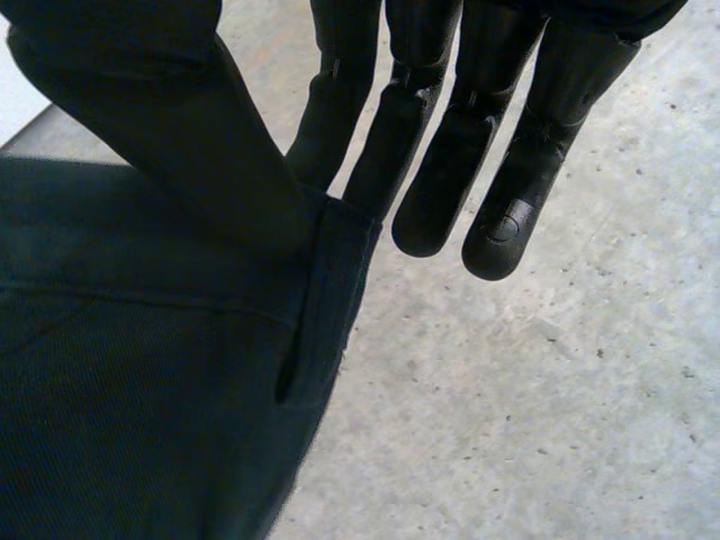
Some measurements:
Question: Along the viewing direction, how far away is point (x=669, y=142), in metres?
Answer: 0.65 metres.

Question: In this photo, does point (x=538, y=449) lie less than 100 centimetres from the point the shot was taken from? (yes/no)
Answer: yes

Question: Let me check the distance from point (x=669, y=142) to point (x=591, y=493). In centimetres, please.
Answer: Best guess: 51 centimetres.

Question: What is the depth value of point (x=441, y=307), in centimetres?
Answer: Estimated at 64 centimetres.

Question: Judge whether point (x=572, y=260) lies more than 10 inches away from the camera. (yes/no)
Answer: yes

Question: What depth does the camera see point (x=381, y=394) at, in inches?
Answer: 24 inches, roughly.

